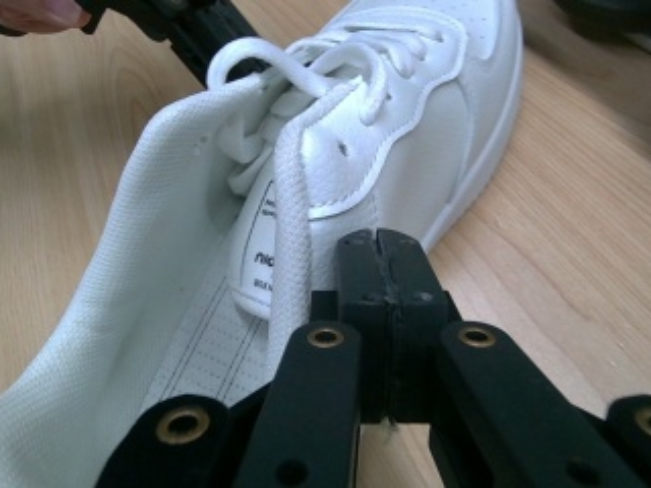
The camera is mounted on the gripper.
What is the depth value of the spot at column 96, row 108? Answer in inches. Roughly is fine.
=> Roughly 12 inches.
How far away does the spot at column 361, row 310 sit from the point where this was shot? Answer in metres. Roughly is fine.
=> 0.08 metres from the camera.
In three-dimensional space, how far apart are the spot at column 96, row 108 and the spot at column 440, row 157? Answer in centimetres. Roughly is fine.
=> My estimate is 24 centimetres.
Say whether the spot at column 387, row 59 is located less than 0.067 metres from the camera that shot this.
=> no
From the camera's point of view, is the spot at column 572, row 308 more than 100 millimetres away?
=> yes
